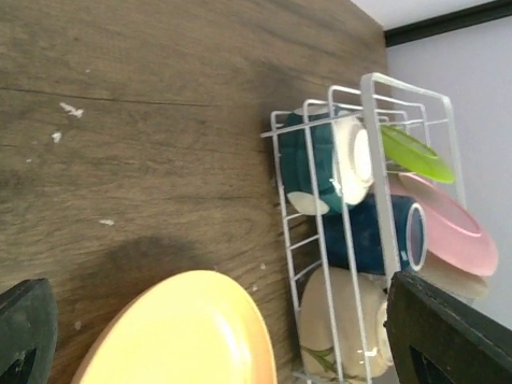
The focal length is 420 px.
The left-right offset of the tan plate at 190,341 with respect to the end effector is 2.0 centimetres left.
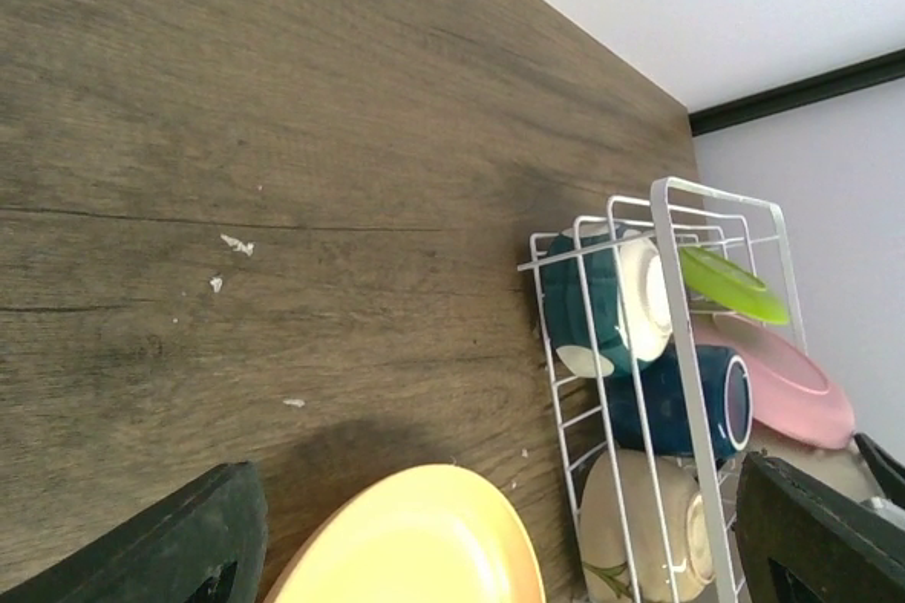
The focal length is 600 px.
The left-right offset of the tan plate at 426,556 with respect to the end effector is 3.5 centimetres left.
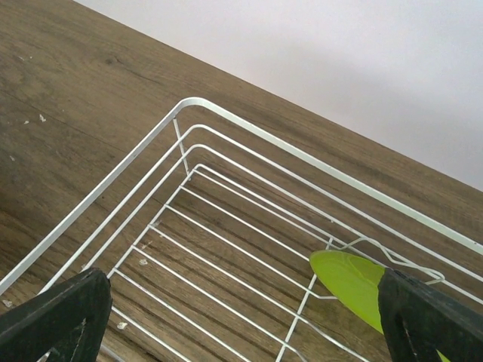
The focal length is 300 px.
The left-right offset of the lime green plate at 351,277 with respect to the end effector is 9.2 centimetres right.
